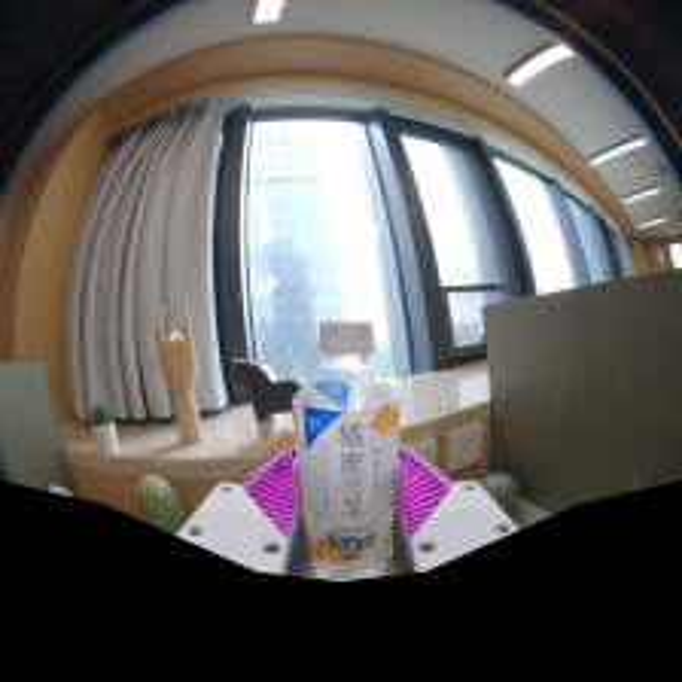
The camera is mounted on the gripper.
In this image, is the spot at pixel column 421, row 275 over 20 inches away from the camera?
yes
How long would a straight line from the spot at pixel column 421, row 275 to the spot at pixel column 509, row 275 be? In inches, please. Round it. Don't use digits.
twenty-six inches
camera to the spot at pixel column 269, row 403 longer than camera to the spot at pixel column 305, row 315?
no
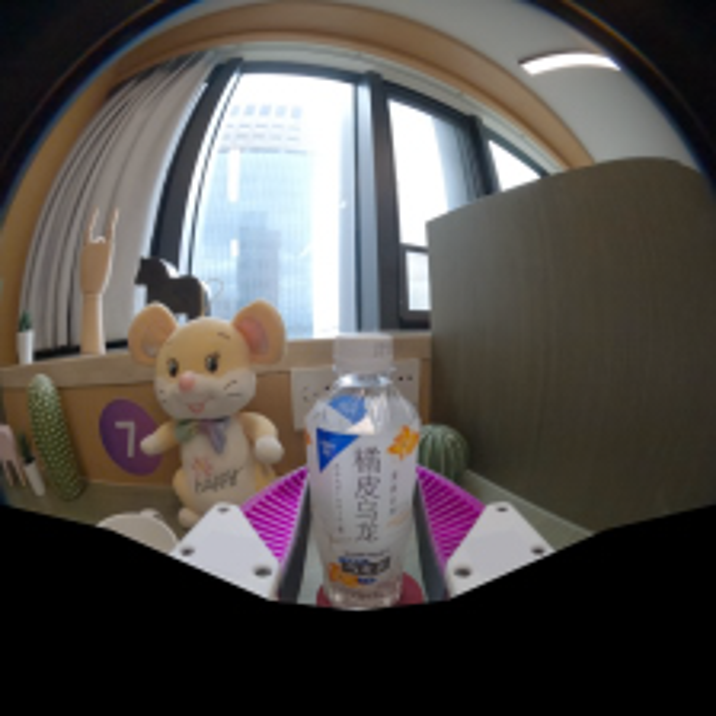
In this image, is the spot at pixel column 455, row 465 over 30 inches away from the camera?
no
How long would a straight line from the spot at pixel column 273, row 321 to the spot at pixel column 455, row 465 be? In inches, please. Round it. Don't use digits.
eleven inches
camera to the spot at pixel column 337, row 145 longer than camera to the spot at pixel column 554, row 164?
no
